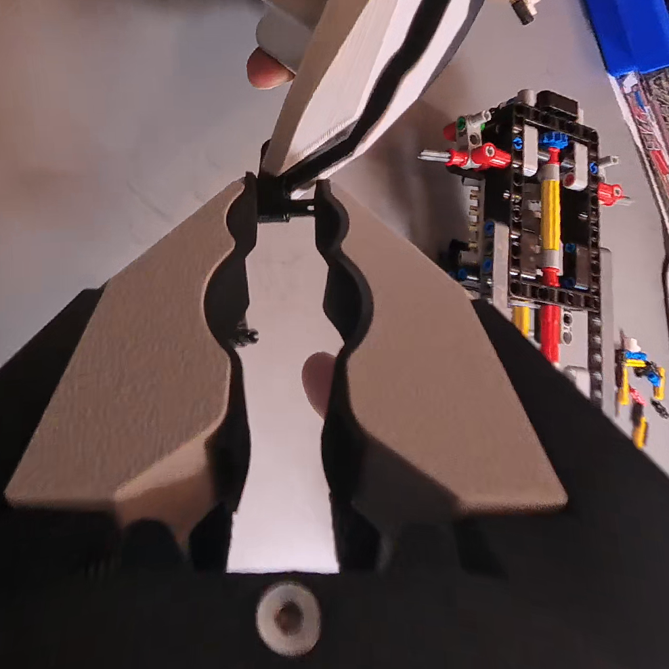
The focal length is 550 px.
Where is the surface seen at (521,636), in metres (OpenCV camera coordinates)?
(0.016, 0.026, 0.056)

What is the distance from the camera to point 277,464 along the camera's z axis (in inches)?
8.25

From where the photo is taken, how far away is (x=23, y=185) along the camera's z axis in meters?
0.153

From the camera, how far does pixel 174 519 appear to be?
2.88 inches

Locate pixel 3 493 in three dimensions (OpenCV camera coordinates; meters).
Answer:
(-0.039, 0.018, 0.065)

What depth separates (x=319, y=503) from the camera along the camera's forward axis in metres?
0.221

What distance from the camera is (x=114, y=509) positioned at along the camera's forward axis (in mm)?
65

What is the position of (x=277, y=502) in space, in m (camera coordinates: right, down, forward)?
(-0.023, 0.058, 0.209)

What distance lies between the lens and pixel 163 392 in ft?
0.253

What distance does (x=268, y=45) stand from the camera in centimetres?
16.9

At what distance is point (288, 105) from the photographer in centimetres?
12.9

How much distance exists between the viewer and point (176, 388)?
0.078 meters
